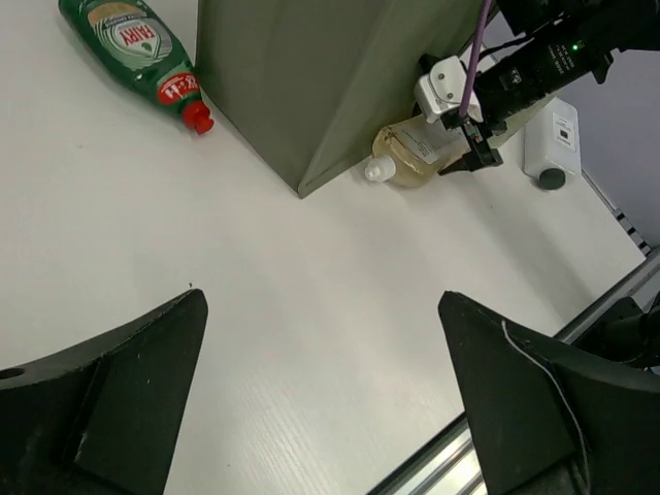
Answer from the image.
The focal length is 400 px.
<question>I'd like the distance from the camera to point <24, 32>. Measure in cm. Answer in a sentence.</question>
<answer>Point <24, 32> sits 43.8 cm from the camera.</answer>
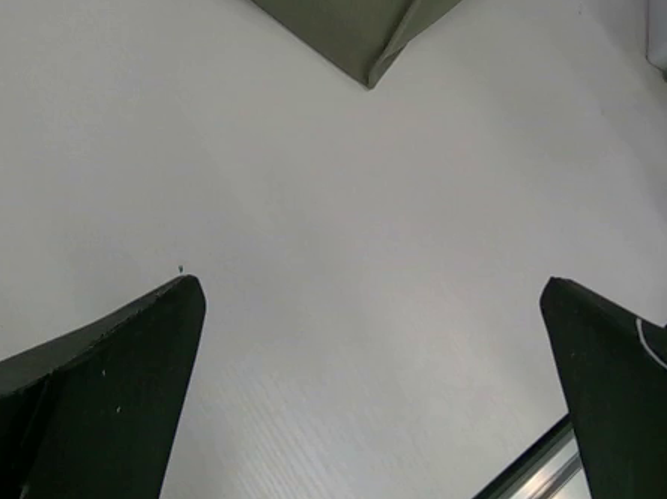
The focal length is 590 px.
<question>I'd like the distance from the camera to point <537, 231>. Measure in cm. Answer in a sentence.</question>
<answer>Point <537, 231> sits 45.8 cm from the camera.</answer>
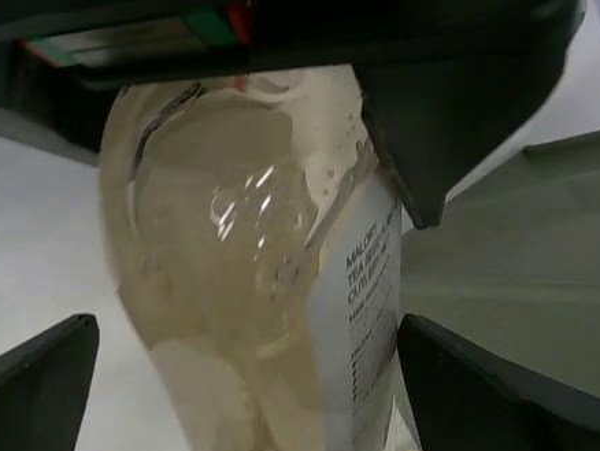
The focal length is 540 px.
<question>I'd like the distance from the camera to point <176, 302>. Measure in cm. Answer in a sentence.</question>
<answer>Point <176, 302> sits 8.5 cm from the camera.</answer>
